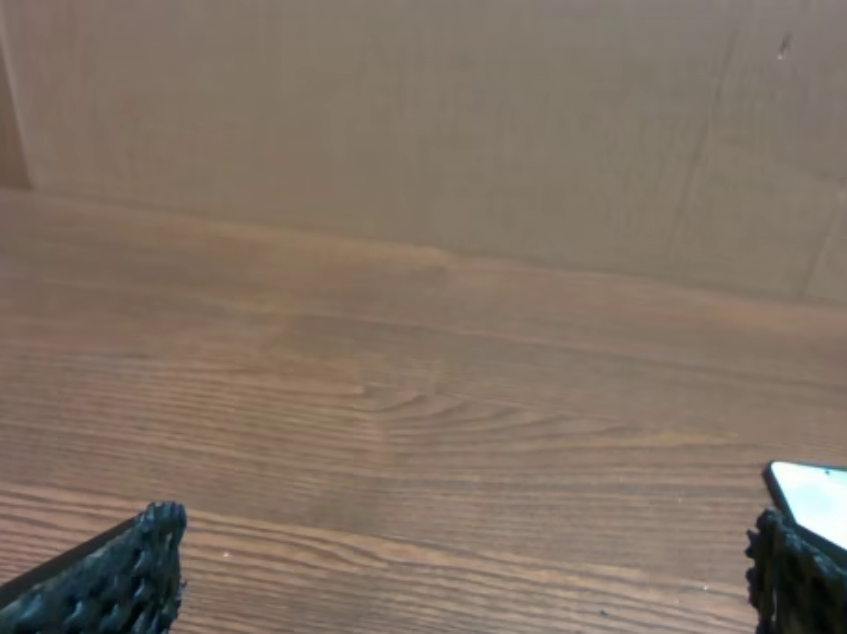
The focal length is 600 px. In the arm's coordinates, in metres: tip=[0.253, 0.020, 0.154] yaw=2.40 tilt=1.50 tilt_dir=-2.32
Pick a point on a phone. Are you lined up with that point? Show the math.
Phone: pixel (844, 501)
Spot straight below the gripper: below the image
Error right in the image: about 0.242 m
Error up in the image: about 0.189 m
Image right, in the arm's axes = (cos(yaw), sin(yaw)) = (cos(2.40), sin(2.40)) = (-0.737, 0.675)
Image up, in the arm's axes = (-sin(yaw), cos(yaw)) = (-0.675, -0.737)
Move = error right * image right + error up * image up = 0.242 * (-0.737, 0.675) + 0.189 * (-0.675, -0.737) = (-0.306, 0.024) m
Target = tip + move = (0.253, 0.020) + (-0.306, 0.024) = (-0.053, 0.044) m
Length of the move = sqrt((-0.306)^2 + 0.024^2) = 0.307 m
Lined up (within 0.02 m)? 0.307 >= 0.02, so no
